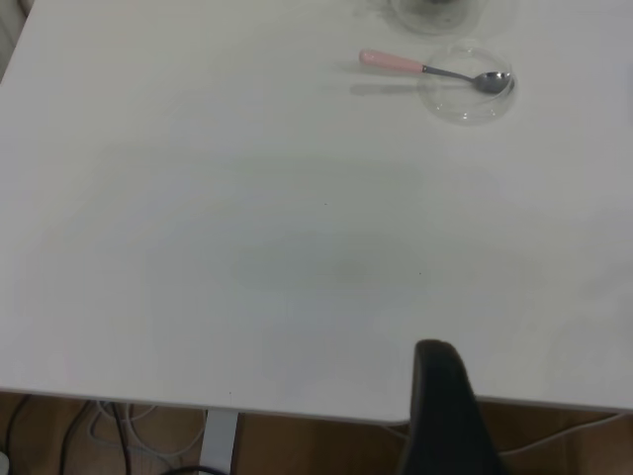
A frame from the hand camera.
Question: ok so the spot at pixel [56, 174] and the spot at pixel [66, 372], which one is further away from the camera in this shot
Answer: My answer is the spot at pixel [56, 174].

Question: ok so the spot at pixel [373, 130] and the spot at pixel [490, 315], which one is further away from the camera in this shot
Answer: My answer is the spot at pixel [373, 130].

Question: Quick check: how far is the spot at pixel [506, 90] from the spot at pixel [542, 241]? A rough figure will do.
Answer: Estimated: 156 millimeters.

Question: If I'm looking through this camera, how far away is the spot at pixel [542, 241]? A rough figure will do.
Answer: Around 496 millimeters.

Question: how far away is the spot at pixel [66, 372] from the spot at pixel [56, 174]
A rough figure will do.
Answer: I'd say 178 millimeters.

Question: Where along the depth axis is the spot at pixel [357, 110], counting from the camera? A rough figure will do.
Answer: The depth is 559 millimeters.

Question: depth of the spot at pixel [506, 90]
A rough figure will do.
Answer: Approximately 563 millimeters.

